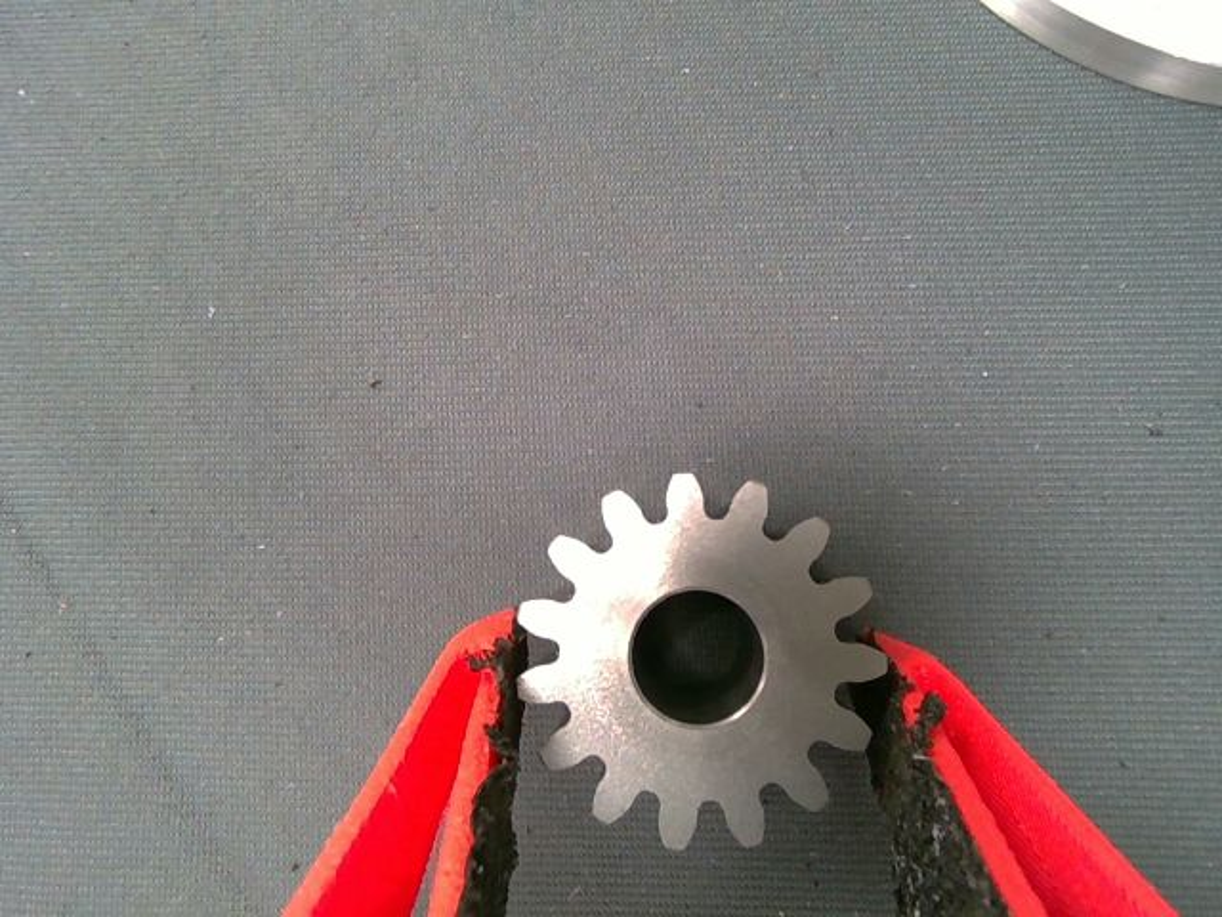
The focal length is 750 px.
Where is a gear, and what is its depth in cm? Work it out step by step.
Position in the image: (697, 740)
Opposite edges: (663, 522), (750, 845)
Size in the image = sqrt((750 - 663)**2 + (845 - 522)**2) = 335 px
True size ~ 3.5 cm
Distance = focal length * true size / size in the image = 750 * 3.5 / 335 = 7.8 cm
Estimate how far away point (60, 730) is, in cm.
11.0
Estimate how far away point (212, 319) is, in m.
0.12
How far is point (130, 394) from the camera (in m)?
0.12
